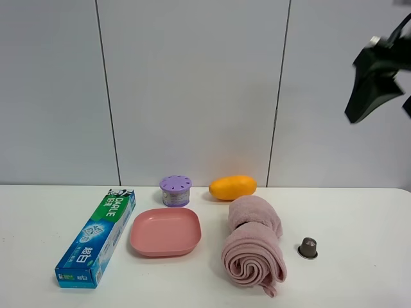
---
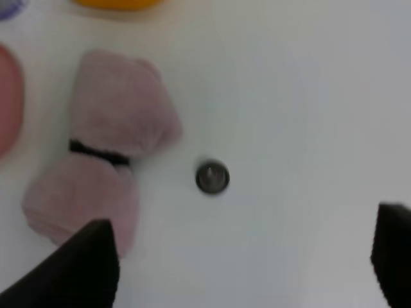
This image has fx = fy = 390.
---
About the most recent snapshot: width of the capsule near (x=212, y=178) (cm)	3.5
